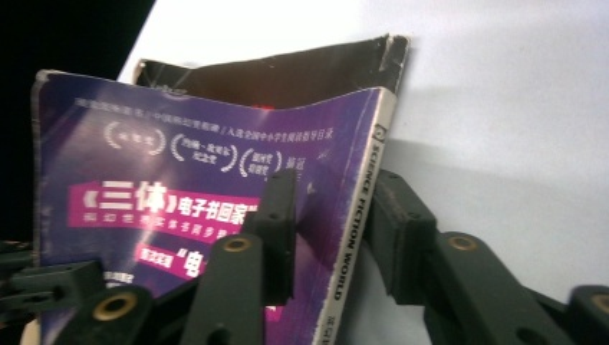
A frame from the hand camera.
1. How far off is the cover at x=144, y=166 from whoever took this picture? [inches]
6.6 inches
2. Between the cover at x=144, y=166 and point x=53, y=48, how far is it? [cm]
98.4 centimeters
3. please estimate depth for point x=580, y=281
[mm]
77 millimeters
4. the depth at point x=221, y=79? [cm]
19.8 centimeters
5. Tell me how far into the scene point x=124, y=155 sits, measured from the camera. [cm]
16.7 centimeters
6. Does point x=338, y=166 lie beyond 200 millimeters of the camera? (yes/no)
no
